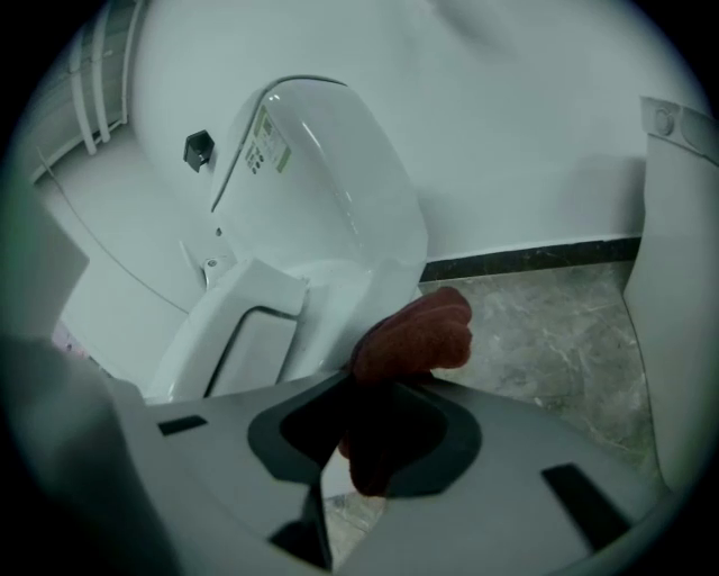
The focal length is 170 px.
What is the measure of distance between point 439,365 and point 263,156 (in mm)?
289

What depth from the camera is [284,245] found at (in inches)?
10.32

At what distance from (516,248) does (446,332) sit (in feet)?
1.86

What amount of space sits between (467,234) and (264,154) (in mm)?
544

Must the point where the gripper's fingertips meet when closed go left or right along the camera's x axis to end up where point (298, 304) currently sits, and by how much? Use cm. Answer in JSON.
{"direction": "left", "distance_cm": 5.5}

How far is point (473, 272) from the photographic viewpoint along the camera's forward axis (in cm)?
55.3

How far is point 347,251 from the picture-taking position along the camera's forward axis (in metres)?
0.18

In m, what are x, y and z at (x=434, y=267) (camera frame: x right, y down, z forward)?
(0.257, -0.071, 0.610)

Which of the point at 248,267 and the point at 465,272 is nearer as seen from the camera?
the point at 248,267

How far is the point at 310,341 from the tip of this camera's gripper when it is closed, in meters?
0.05

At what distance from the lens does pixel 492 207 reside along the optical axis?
38.6 centimetres

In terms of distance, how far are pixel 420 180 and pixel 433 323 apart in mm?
468

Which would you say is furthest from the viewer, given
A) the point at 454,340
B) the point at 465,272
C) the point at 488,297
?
the point at 465,272

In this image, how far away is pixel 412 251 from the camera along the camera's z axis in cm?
24.1

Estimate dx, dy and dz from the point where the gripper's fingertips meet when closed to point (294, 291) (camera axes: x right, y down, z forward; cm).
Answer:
(-6.0, -4.7, 4.7)

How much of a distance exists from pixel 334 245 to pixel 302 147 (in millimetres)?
110

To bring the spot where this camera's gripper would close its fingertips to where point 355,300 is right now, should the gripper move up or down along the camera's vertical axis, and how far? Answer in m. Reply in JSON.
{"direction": "up", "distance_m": 0.039}

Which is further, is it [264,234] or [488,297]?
[488,297]

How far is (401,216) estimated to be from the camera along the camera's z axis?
0.22 meters

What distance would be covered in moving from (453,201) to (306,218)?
426mm

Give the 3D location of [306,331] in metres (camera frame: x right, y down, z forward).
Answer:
(-0.055, 0.041, 0.147)

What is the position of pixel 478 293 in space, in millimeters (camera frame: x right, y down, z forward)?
(380, 24, 514)

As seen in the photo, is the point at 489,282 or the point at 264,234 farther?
the point at 489,282

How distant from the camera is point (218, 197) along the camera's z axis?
0.27m

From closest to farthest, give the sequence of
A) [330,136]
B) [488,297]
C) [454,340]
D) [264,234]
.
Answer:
[454,340], [330,136], [264,234], [488,297]

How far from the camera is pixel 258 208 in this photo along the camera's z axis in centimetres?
23.9

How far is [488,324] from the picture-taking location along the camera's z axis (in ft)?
1.39
